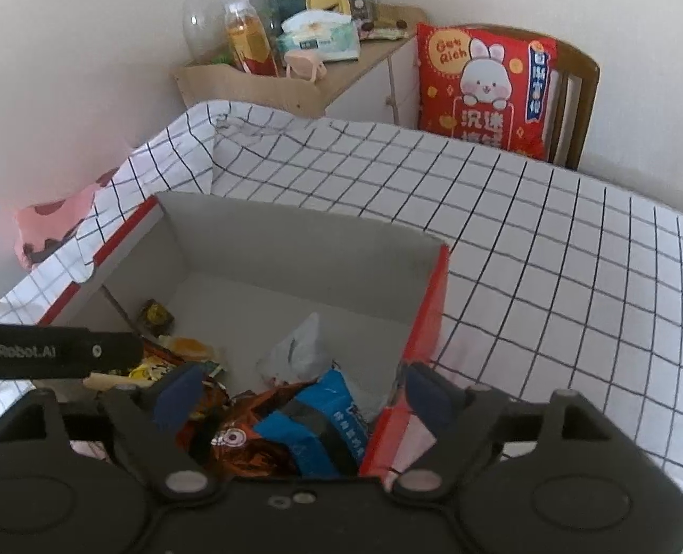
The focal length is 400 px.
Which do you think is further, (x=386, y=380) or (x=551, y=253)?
(x=551, y=253)

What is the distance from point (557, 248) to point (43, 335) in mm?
423

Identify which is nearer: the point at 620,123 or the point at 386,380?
the point at 386,380

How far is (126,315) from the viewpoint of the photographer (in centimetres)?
33.9

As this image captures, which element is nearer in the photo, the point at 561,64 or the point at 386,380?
the point at 386,380

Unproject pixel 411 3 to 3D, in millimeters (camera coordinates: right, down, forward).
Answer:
(212, -752, 895)

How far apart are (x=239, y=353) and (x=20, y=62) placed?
59.3 centimetres

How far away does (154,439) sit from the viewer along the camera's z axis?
6.5 centimetres

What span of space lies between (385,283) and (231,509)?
26.5cm

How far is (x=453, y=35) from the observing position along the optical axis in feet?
2.65

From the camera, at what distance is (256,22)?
574 mm

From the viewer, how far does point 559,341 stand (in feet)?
1.00

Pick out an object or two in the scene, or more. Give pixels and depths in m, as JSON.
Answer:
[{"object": "blue packet", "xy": [320, 424], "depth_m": 0.210}]

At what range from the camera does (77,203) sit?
21.97 inches

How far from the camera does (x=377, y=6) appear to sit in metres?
0.92

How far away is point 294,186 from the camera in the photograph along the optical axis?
495 mm

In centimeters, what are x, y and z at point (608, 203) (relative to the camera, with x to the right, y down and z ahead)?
(33.2, -8.9, 40.2)

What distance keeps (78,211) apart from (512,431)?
677mm
